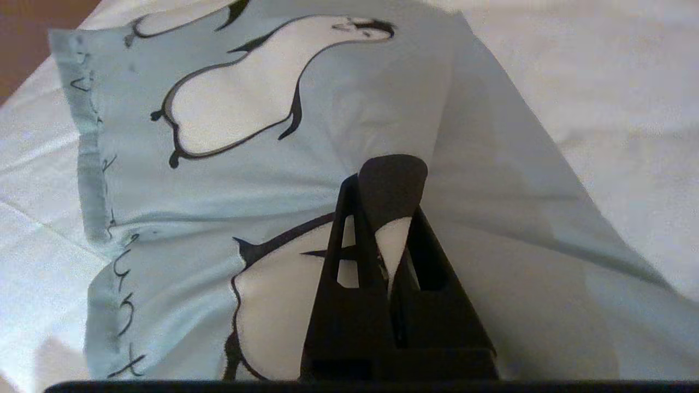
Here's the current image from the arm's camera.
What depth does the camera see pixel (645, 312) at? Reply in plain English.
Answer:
247 mm or so.
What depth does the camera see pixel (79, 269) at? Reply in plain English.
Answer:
359 mm or so.
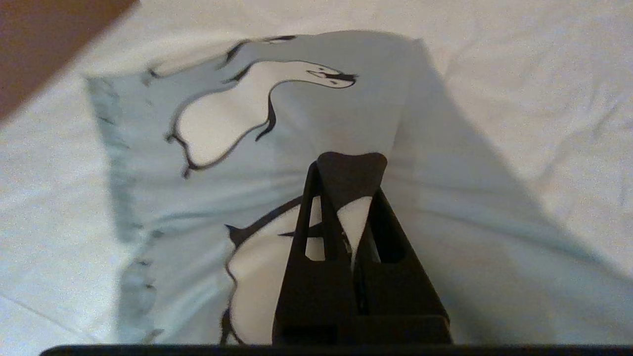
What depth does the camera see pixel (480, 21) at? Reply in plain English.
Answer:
586 mm or so.
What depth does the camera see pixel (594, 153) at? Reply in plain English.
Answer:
418 mm or so.
